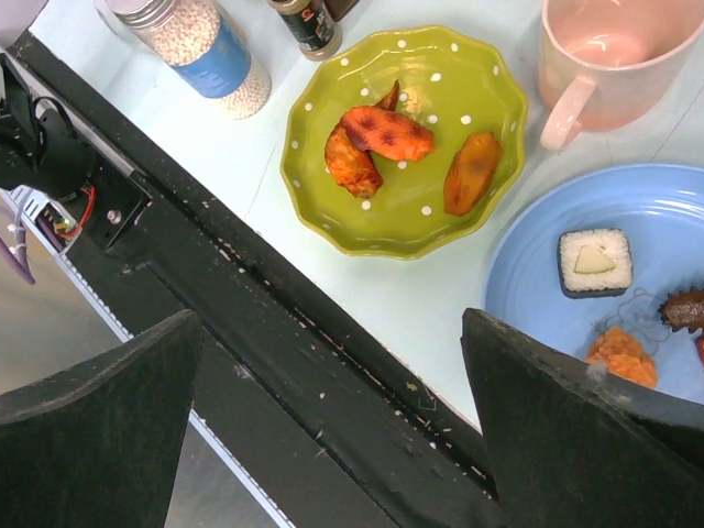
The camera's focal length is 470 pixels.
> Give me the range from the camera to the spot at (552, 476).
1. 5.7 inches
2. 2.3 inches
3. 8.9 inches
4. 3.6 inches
4. 3.6 inches
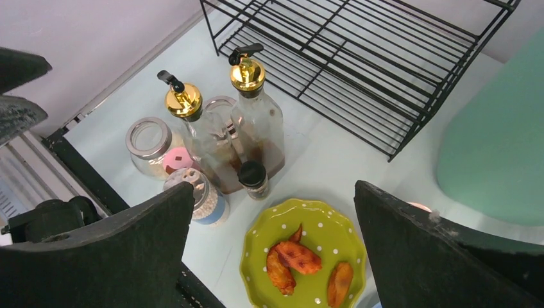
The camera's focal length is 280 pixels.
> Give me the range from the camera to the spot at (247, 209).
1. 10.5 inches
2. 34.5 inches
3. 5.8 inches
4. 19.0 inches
4. 19.0 inches
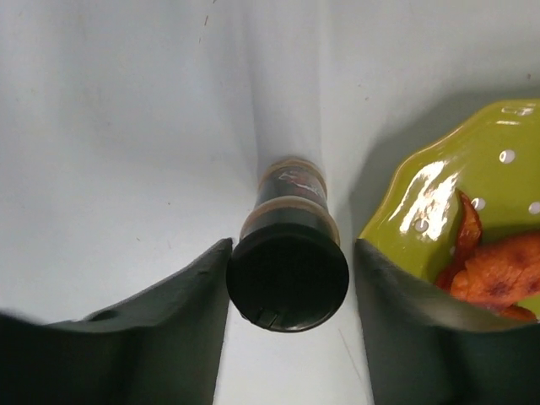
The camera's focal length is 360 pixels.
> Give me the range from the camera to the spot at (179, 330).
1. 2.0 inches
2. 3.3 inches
2. 3.3 inches
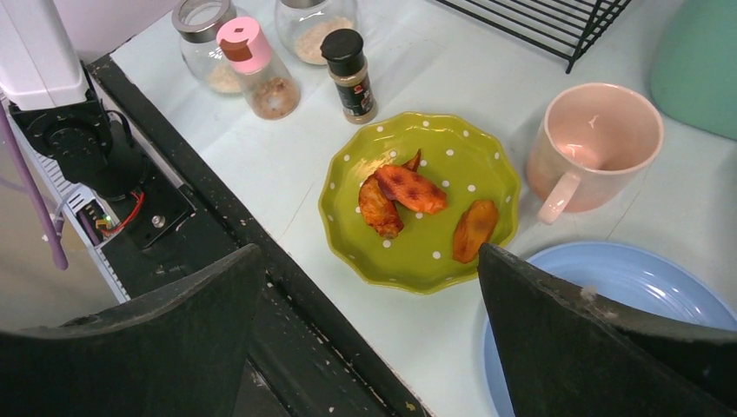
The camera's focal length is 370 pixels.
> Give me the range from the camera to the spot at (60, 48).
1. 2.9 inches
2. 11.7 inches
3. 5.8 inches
2. 11.7 inches
